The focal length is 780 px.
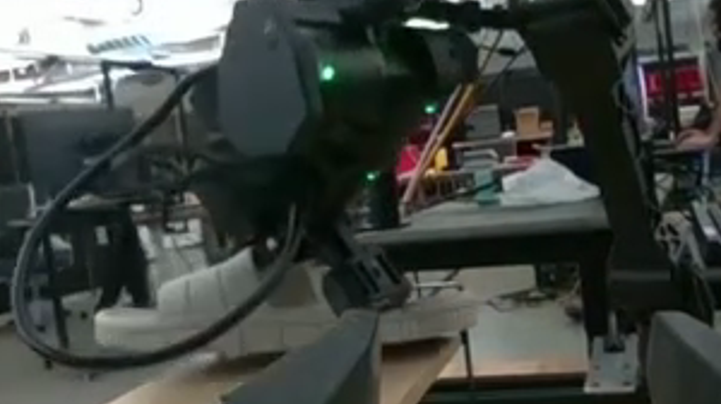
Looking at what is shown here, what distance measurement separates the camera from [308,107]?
360 millimetres

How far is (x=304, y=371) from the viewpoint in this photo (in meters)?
0.083

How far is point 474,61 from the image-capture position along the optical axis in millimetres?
458

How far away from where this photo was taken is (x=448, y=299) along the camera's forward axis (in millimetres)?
454

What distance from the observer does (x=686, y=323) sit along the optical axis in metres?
0.097

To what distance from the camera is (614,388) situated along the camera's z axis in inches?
34.03

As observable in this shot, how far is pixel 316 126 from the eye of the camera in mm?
373
